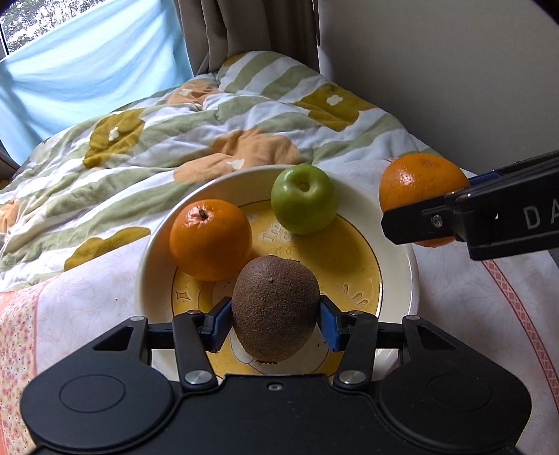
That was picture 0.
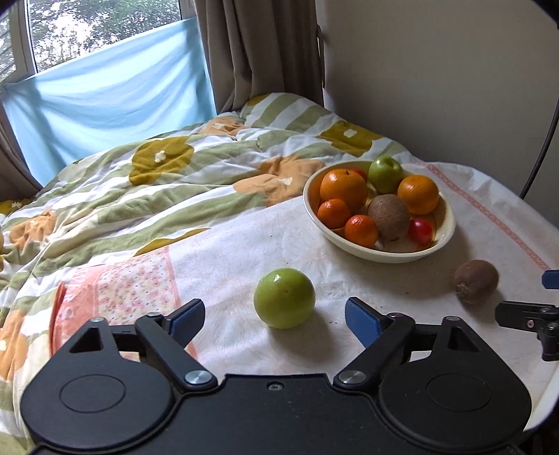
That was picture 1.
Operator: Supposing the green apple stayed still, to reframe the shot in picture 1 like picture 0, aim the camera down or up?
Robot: down
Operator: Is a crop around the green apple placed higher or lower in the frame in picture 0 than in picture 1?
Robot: higher
